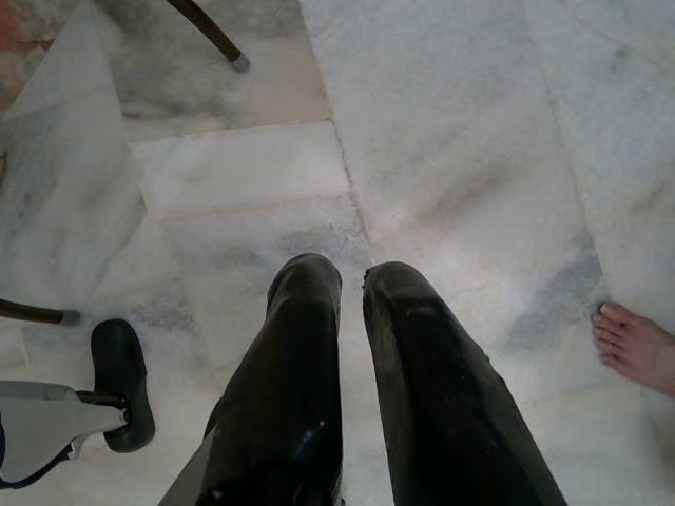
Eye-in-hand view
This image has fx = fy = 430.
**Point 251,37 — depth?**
Approximately 64.5 cm

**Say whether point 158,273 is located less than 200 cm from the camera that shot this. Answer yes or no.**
Yes

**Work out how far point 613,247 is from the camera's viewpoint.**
Approximately 62.6 cm

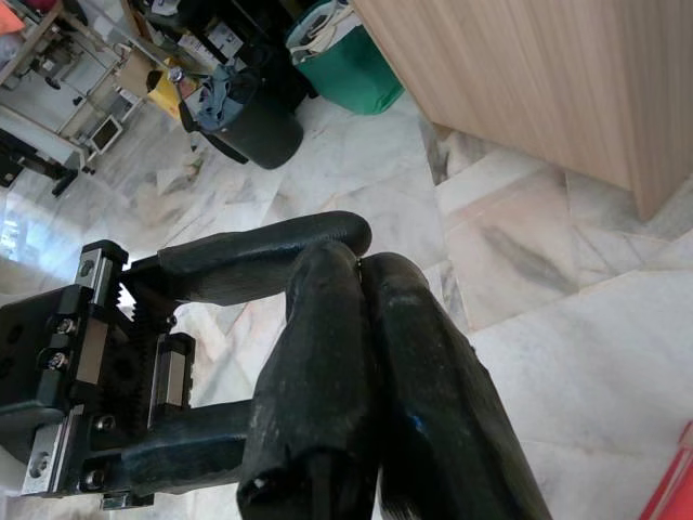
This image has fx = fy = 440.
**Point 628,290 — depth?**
Approximately 78.1 cm

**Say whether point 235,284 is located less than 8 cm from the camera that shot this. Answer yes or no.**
No

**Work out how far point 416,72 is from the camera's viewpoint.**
Approximately 96.7 cm

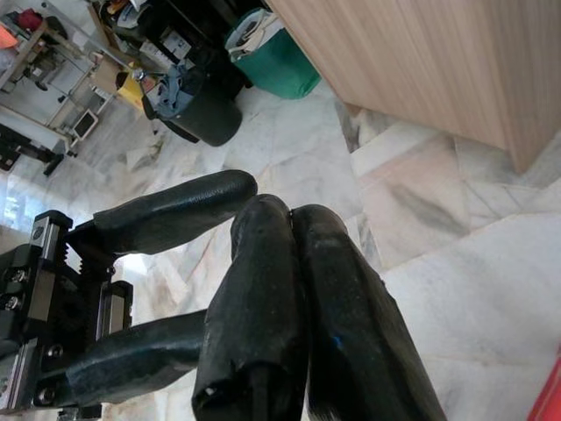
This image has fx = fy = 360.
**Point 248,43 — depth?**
Approximately 142.8 cm

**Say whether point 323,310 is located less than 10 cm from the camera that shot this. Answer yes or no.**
Yes

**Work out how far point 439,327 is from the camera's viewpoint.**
Approximately 77.9 cm

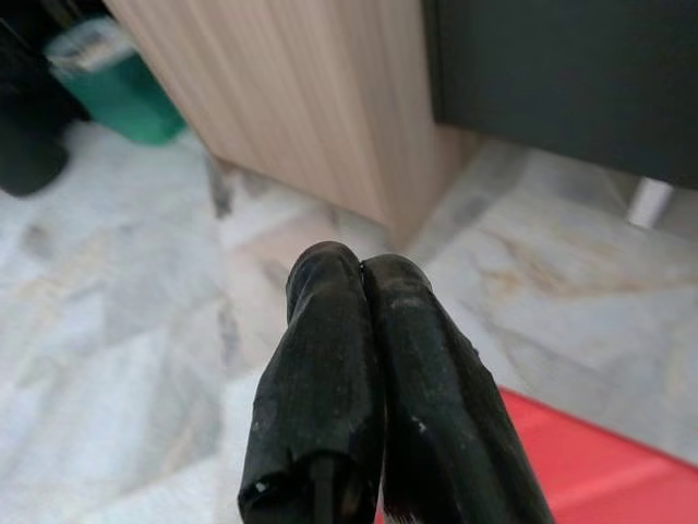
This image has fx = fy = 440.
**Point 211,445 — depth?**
Approximately 80.4 cm

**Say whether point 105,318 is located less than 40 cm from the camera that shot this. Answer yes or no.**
No

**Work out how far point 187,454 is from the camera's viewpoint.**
Approximately 80.8 cm

